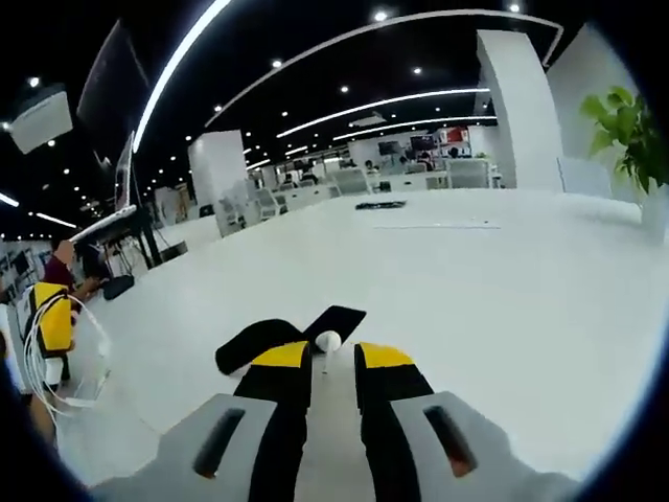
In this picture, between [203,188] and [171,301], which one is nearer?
[171,301]

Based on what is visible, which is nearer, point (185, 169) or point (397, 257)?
point (397, 257)

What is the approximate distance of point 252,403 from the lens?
5.3 cm

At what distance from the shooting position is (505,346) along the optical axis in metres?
0.100

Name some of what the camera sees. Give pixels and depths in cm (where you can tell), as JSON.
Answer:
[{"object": "strap", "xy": [261, 336], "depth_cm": 12.8}, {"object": "potted green plant", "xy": [627, 136]}, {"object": "broad white desk", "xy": [502, 293], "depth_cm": 15.1}, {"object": "white earbud", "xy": [327, 339], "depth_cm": 13.6}]

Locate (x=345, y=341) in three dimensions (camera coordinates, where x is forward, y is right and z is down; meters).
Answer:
(0.148, 0.009, 0.066)

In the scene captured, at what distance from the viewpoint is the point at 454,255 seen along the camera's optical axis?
24.3 centimetres

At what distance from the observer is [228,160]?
4148 mm

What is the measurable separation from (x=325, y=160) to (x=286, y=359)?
5.310 metres

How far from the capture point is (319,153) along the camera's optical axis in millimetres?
4975

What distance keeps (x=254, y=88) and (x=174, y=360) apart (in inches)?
165.27

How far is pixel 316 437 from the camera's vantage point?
0.080 m

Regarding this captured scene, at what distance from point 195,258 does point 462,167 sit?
6.759 ft

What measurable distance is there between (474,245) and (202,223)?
6.986 ft

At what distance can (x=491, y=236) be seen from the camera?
271 mm

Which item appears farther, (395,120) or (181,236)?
(395,120)

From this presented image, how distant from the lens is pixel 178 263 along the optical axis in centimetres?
46.7

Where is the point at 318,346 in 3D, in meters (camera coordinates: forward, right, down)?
(0.140, -0.010, 0.066)
